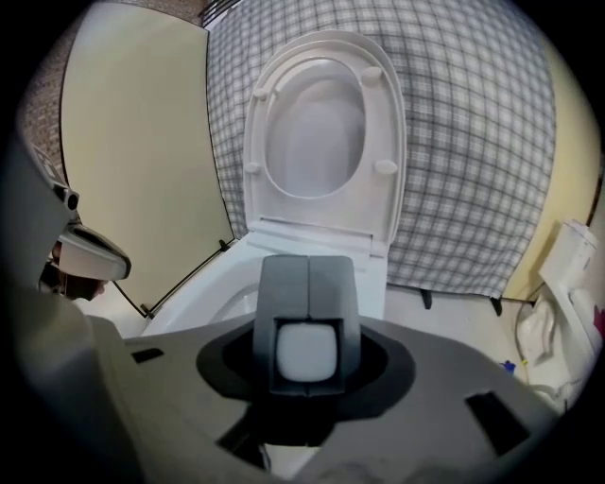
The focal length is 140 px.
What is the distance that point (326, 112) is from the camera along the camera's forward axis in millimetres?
267

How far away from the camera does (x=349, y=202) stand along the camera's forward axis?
281 millimetres

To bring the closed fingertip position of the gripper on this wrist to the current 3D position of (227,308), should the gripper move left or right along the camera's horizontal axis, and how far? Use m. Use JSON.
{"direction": "left", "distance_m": 0.180}

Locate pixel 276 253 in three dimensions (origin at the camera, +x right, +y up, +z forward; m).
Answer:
(-0.065, -0.034, 0.336)

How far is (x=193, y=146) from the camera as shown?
689mm

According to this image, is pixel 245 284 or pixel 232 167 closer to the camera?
pixel 245 284

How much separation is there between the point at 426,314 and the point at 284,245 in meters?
0.77

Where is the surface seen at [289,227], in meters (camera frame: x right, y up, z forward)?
(-0.036, 0.032, 0.362)

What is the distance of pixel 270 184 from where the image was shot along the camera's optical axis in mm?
334

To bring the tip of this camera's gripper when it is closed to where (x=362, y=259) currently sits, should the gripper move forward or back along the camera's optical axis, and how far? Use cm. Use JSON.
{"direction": "forward", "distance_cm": 16.8}

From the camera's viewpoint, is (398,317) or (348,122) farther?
(398,317)

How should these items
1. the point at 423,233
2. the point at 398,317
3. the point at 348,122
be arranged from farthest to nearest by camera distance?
the point at 398,317
the point at 423,233
the point at 348,122

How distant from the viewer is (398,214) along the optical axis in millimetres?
245

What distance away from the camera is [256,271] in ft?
1.13

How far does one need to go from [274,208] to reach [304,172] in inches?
4.78

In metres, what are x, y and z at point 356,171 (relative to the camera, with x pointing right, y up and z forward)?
(0.098, 0.126, 0.241)

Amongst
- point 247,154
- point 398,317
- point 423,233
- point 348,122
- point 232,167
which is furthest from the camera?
point 232,167

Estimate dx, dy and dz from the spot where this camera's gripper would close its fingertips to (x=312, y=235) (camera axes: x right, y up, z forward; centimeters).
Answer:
(2.7, 6.2, 22.5)

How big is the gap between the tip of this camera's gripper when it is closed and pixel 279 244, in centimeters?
24.5

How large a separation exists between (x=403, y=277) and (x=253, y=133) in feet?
2.75

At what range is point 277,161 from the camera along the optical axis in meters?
0.34

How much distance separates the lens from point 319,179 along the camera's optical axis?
33.7 centimetres

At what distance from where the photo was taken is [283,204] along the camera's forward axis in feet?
1.13

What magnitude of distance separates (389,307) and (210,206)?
1.29m

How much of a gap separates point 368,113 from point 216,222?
112.3 centimetres

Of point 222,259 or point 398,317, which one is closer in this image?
point 222,259

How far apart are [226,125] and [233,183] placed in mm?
374
